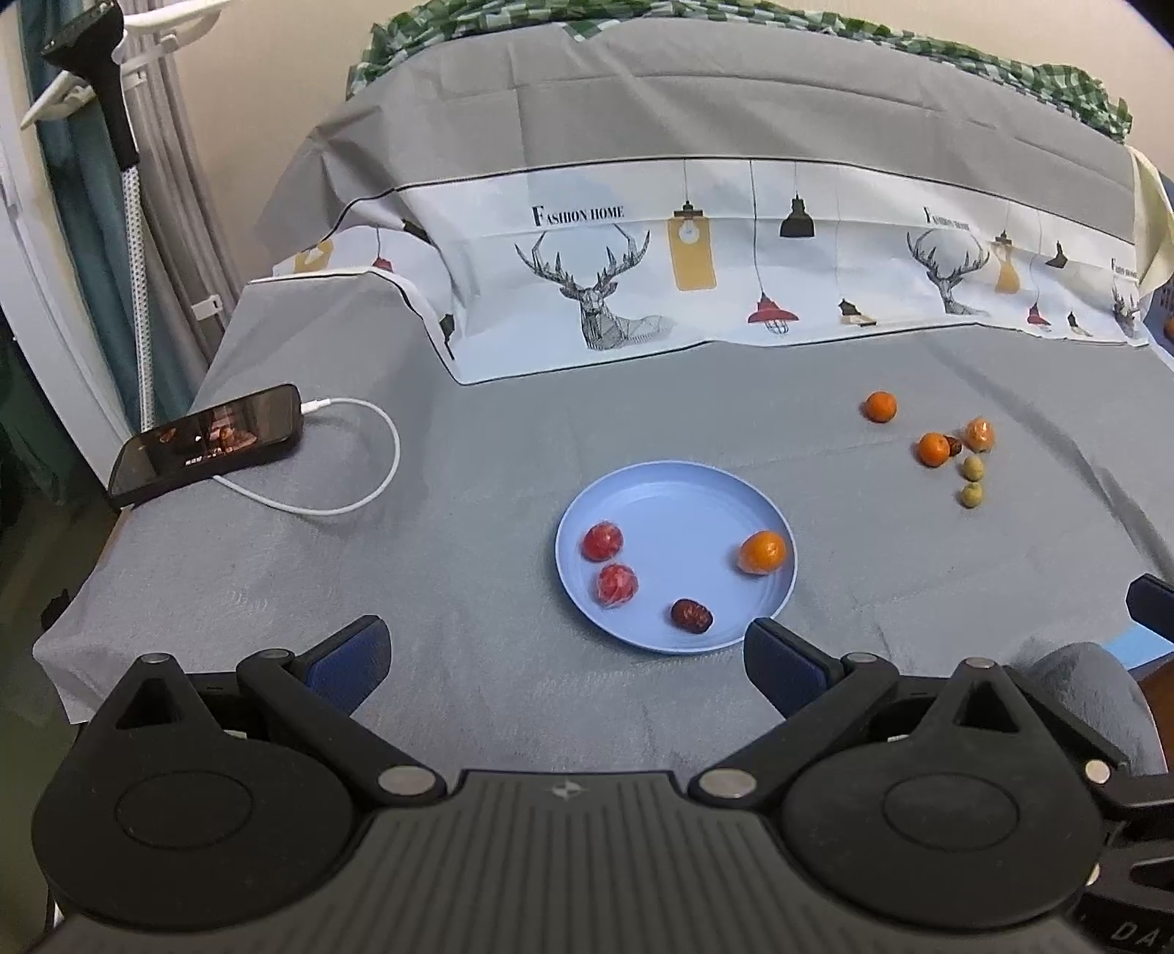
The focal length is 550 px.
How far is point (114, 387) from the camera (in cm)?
72.7
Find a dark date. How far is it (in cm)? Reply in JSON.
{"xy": [690, 615], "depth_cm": 40.1}
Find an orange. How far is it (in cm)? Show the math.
Pixel: (761, 551)
Opposite edges: (761, 530), (761, 575)
Size in the image = 575 - 530 = 45 px
Real size: about 3.6 cm
Depth = focal length * real size / size in the image = 550 * 3.6 / 45 = 44.0 cm
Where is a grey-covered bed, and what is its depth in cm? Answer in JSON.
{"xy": [513, 456], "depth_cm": 56.0}
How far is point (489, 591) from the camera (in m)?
0.44
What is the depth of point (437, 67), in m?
0.57
